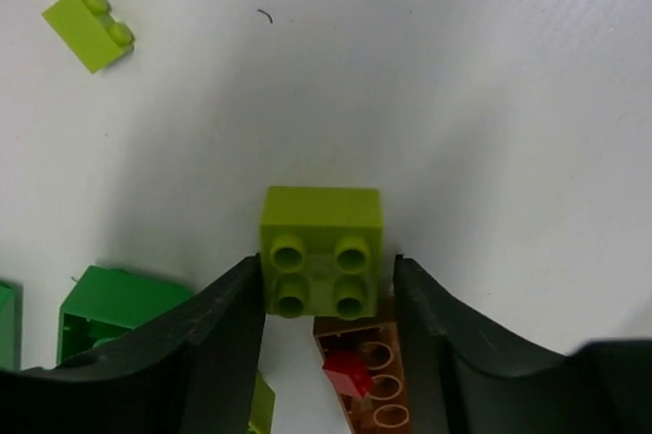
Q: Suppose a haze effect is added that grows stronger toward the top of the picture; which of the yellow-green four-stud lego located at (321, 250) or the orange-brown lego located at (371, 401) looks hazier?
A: The yellow-green four-stud lego.
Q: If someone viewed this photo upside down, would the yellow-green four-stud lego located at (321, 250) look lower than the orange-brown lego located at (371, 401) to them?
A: Yes.
